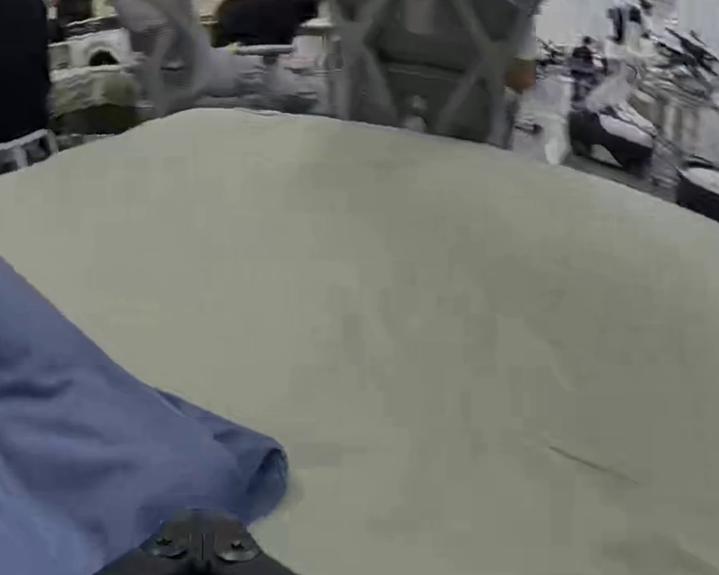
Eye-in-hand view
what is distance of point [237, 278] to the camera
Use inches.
around 15.9 inches

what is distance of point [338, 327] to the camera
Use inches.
around 14.0 inches

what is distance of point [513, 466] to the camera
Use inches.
around 10.2 inches

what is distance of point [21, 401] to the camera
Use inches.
around 7.0 inches

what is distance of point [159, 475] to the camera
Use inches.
around 6.7 inches

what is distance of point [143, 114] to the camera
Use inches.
around 55.3 inches

